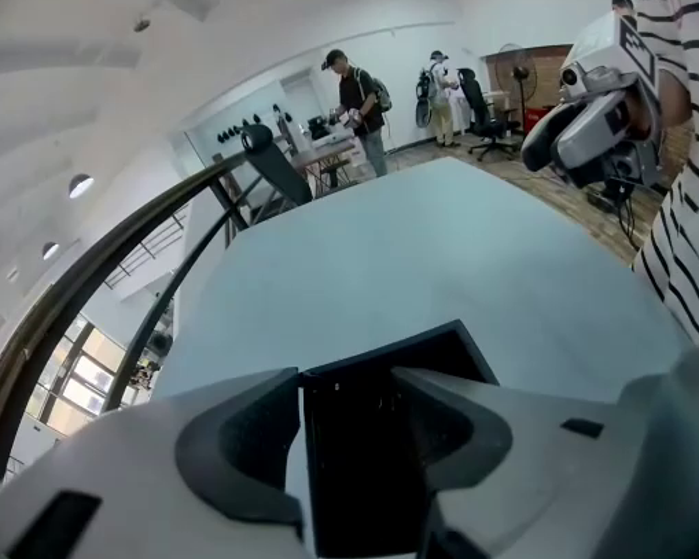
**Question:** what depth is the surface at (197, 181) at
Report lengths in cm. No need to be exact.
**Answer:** 69 centimetres

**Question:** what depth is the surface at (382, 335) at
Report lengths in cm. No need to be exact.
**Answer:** 25 centimetres

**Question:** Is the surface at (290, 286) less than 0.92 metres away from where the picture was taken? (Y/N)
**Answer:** Y

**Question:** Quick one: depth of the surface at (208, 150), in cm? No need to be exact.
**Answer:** 419 centimetres

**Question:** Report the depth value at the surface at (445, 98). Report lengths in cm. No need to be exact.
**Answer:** 257 centimetres

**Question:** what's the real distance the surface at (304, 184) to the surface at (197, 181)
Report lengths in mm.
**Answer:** 806 millimetres

